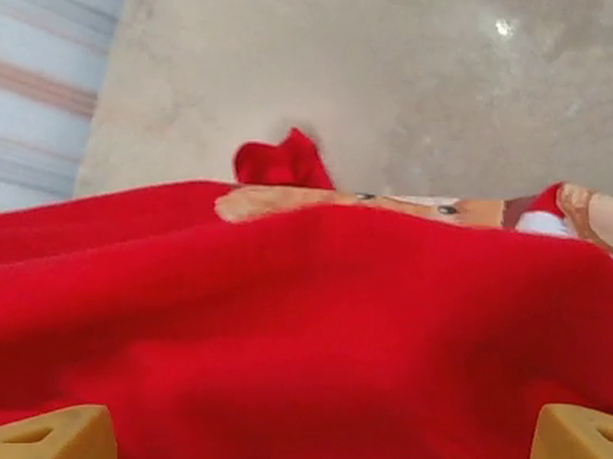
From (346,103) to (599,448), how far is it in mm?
346

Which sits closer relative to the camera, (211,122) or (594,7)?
(594,7)

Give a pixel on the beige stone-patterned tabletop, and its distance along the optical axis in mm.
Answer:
(502, 29), 323 mm

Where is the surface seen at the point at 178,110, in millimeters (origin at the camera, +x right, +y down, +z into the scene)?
(-119, -111, 580)

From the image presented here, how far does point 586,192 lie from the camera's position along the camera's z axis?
0.238 metres

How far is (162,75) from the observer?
24.53 inches

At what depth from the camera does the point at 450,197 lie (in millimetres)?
326

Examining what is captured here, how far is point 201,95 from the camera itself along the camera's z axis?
1.810ft

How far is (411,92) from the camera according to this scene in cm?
36.4

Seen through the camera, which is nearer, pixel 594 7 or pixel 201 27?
pixel 594 7

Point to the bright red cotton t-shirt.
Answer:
(339, 356)

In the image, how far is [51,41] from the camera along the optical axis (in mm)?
763

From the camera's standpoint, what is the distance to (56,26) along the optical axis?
764 millimetres

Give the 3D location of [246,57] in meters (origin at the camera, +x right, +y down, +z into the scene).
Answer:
(-0.049, -0.141, 0.509)

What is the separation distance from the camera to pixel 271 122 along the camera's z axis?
0.462 m

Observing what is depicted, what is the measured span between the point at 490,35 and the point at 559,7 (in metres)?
0.039

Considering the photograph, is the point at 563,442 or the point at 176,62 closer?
the point at 563,442

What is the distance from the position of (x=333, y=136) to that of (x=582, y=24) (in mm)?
168

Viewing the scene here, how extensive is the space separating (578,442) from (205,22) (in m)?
0.561
